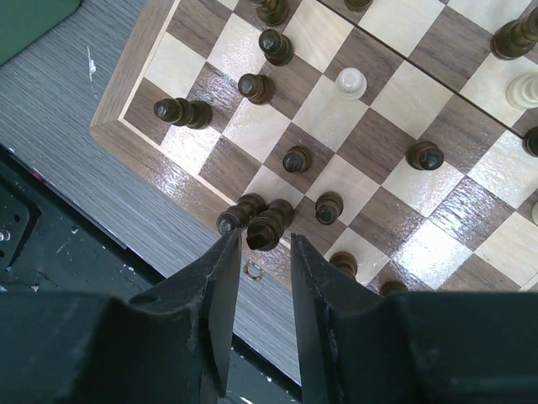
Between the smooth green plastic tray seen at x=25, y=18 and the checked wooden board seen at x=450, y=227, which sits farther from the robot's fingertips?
The smooth green plastic tray.

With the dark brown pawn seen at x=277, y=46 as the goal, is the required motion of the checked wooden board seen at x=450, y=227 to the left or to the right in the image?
Left.

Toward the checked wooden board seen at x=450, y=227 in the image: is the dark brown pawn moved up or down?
Down.

